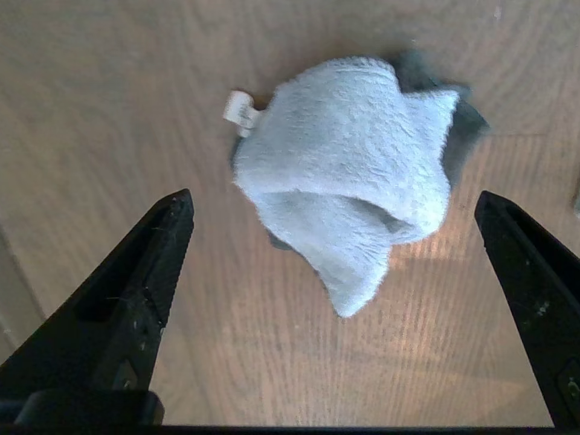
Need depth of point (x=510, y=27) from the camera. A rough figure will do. 20 centimetres
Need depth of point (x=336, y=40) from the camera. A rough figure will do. 21 centimetres
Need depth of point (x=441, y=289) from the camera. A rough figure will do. 29 centimetres
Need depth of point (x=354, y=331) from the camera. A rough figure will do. 32 centimetres
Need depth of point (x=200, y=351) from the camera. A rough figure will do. 33 centimetres
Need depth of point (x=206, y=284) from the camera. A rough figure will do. 30 centimetres
